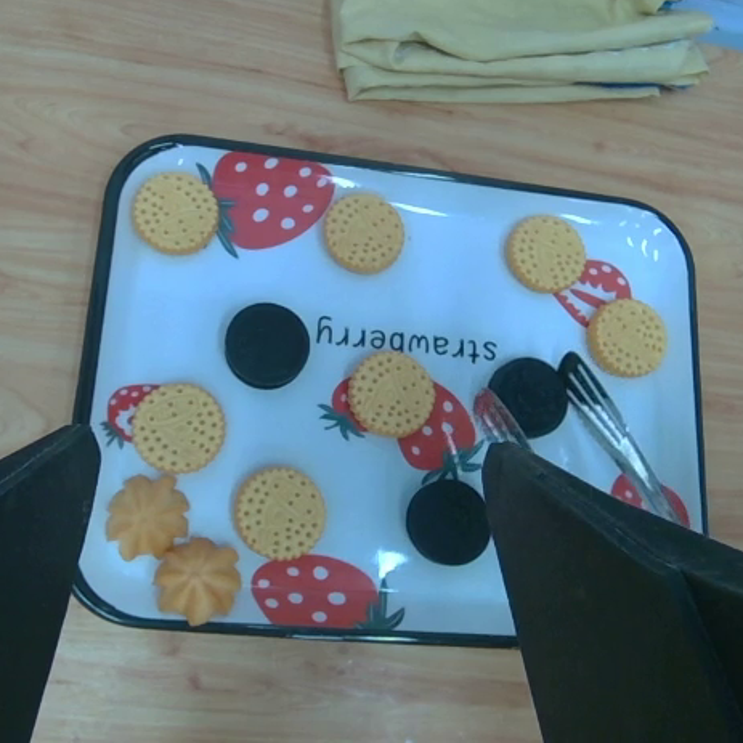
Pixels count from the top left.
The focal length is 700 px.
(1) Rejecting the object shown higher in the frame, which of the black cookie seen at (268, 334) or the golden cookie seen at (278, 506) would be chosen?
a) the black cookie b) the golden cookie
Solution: b
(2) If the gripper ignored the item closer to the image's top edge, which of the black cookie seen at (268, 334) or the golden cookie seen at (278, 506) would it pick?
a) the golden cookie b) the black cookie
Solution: a
